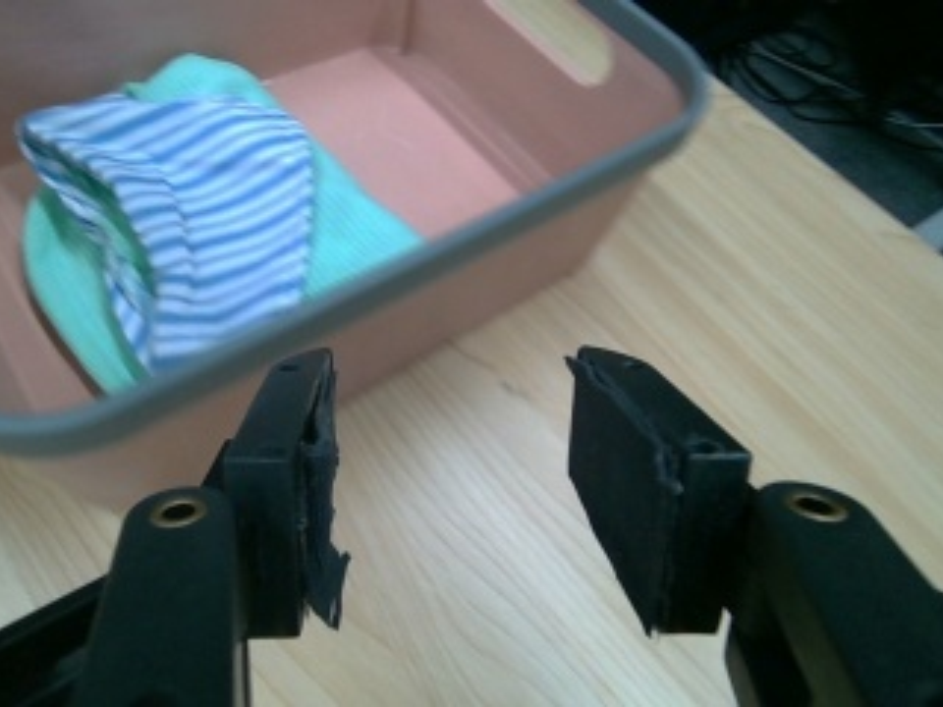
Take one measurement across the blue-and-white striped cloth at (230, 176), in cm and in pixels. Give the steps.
Real size ≈ 9.3 cm
Edge pixels: (96, 242), (308, 139)
Size in pixels = sqrt((308 - 96)^2 + (242 - 139)^2) = 236 px
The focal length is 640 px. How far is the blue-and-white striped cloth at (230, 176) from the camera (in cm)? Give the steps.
Depth = focal length * real size / size in pixels = 640 * 9.3 / 236 = 25.2 cm
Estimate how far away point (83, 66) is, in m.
0.277
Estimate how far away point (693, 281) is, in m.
0.302
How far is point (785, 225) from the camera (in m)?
0.330
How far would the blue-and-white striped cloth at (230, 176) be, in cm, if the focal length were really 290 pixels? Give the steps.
Depth = focal length * real size / size in pixels = 290 * 9.3 / 236 = 11.4 cm
